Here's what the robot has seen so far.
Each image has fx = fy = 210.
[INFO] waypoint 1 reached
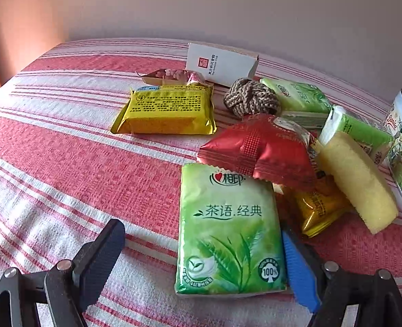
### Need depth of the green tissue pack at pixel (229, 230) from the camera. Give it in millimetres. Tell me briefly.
96mm.

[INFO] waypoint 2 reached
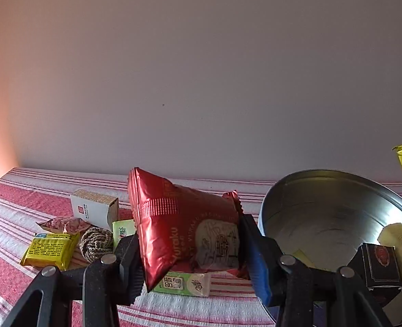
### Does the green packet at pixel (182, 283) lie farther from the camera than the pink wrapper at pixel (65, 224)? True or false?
false

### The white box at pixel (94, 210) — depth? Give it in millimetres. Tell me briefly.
Depth: 261mm.

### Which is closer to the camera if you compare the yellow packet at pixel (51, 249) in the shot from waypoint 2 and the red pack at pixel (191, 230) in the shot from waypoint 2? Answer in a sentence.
It looks like the red pack is nearer.

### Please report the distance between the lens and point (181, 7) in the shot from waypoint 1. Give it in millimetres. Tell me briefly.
Roughly 288mm.

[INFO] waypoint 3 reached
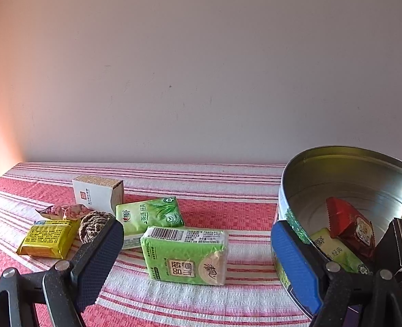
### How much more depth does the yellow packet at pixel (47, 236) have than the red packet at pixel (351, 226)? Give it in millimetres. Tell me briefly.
By about 27mm.

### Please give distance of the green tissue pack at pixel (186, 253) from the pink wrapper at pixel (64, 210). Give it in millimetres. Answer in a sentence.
They're about 173mm apart.

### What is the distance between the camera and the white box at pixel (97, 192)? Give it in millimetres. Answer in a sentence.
It's about 245mm away.

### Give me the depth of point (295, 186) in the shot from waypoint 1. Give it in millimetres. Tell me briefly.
Roughly 99mm.

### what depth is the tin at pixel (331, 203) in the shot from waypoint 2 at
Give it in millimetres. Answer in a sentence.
It's roughly 301mm from the lens.

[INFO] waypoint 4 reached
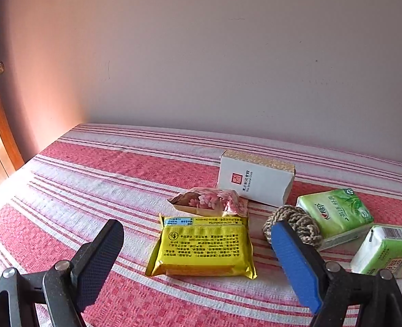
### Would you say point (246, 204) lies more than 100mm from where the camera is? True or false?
true

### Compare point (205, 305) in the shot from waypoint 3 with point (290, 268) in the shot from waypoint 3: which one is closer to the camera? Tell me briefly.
point (290, 268) in the shot from waypoint 3

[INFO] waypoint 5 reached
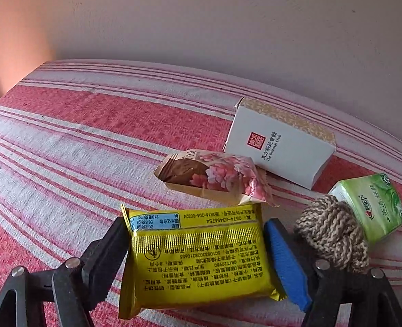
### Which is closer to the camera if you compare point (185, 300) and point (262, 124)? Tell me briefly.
Closer: point (185, 300)

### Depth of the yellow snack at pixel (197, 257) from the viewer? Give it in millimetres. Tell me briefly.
Somewhere near 89mm.

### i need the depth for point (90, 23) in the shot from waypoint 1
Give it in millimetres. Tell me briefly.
Depth: 329mm.

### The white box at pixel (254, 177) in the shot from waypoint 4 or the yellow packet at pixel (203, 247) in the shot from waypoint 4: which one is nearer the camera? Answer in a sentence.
The nearer one is the yellow packet.

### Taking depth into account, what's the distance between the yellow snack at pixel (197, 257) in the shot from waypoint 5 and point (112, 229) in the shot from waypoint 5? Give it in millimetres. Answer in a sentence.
That's roughly 42mm.

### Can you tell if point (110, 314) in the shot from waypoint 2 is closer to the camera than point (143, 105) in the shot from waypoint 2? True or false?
true

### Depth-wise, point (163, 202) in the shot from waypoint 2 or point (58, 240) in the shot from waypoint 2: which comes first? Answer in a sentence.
Point (163, 202) in the shot from waypoint 2 is nearer the lens.

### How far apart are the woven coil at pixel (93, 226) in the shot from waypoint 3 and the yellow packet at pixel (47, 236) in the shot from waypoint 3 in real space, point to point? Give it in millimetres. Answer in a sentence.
The distance is about 73mm.

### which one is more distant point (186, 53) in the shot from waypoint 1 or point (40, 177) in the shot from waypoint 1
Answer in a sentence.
It would be point (186, 53) in the shot from waypoint 1.

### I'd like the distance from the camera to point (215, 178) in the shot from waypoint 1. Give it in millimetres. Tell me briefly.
Somewhere near 113mm.

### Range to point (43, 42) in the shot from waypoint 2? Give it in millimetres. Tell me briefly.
Around 298mm.

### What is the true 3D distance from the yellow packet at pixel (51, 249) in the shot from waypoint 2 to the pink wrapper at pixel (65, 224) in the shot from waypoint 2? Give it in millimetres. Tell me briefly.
approx 43mm

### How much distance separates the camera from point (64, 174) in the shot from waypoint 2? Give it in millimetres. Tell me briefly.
Around 406mm.

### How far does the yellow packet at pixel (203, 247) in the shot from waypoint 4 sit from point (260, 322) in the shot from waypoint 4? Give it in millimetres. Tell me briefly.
Approximately 74mm.

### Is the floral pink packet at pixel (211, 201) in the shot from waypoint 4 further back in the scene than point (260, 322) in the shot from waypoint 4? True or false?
true

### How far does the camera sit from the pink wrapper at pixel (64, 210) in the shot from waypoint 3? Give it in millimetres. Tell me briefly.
About 218mm from the camera.

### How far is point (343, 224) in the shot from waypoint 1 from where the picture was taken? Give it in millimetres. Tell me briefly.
Roughly 127mm.

